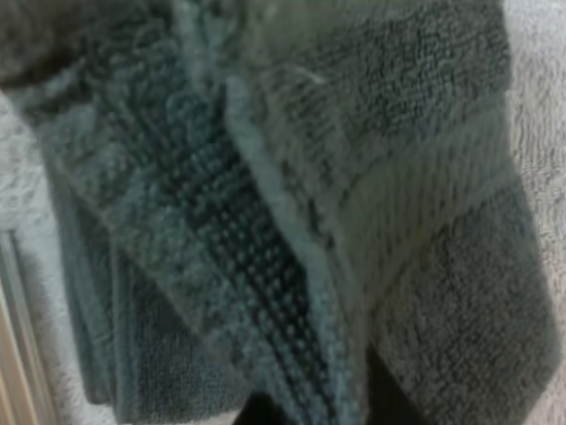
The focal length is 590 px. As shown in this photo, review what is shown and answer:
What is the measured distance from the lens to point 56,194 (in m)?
0.204

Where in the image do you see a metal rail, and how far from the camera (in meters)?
[6, 348], 0.231 meters

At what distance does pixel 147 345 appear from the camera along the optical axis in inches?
6.44

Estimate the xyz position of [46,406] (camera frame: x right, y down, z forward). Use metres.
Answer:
(-0.094, 0.077, 0.238)

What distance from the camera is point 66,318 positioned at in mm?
197

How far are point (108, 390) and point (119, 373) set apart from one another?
1.1 centimetres

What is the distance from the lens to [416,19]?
134 millimetres

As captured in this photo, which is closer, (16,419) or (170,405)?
(170,405)

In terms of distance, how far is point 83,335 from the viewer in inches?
6.90

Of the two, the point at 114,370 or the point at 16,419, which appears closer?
the point at 114,370

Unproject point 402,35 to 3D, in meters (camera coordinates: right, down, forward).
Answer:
(0.027, -0.039, 0.133)

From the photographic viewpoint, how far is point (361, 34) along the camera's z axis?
12.9 centimetres

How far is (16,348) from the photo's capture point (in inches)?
9.09

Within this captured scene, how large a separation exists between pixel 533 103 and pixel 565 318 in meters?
0.084

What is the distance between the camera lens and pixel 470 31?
14.2cm

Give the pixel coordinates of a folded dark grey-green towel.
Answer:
[405, 181]

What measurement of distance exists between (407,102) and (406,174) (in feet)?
0.054
